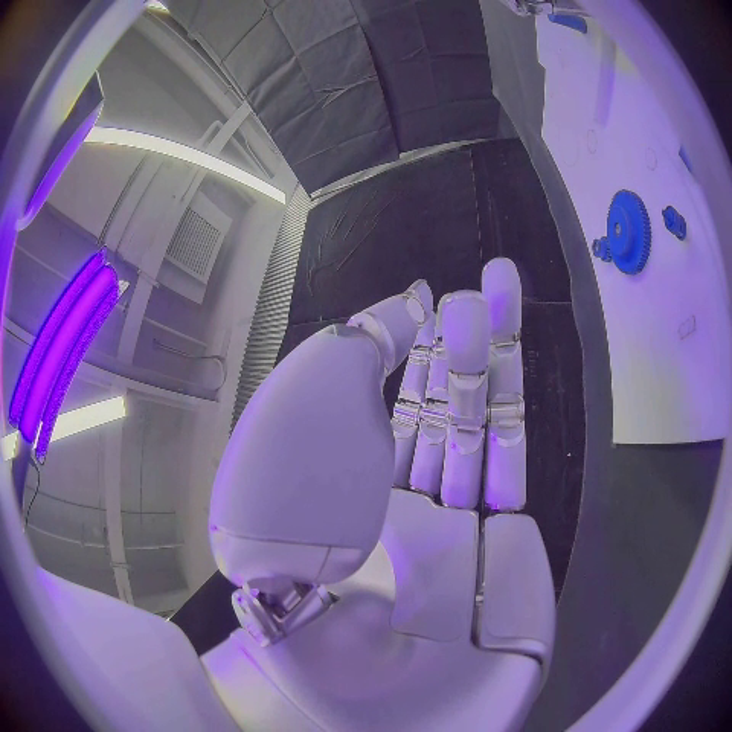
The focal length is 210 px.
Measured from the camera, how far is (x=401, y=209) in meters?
0.930

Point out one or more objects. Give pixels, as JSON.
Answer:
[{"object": "blue gear", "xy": [629, 232]}]

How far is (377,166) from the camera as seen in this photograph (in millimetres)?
1092

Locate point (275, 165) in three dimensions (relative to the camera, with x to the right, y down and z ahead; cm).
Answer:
(-118.9, -202.7, 197.5)

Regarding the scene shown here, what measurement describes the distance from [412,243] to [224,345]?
148.3 cm

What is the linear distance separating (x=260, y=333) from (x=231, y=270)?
938mm

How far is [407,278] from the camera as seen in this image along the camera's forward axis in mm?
839

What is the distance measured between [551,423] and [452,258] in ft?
2.052

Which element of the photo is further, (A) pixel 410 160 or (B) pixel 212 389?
(B) pixel 212 389

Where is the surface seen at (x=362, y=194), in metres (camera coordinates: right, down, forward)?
(-0.048, -0.837, 1.091)

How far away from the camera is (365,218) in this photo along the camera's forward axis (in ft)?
3.376

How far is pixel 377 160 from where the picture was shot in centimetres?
102.4

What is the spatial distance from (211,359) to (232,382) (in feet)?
1.400

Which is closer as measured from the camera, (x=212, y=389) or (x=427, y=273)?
(x=427, y=273)

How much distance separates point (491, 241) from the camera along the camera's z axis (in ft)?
2.308

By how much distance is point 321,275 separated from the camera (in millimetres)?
1081

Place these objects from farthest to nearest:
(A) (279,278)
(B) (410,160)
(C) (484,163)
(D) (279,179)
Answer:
(D) (279,179) > (A) (279,278) > (B) (410,160) > (C) (484,163)

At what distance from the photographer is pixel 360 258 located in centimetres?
97.8
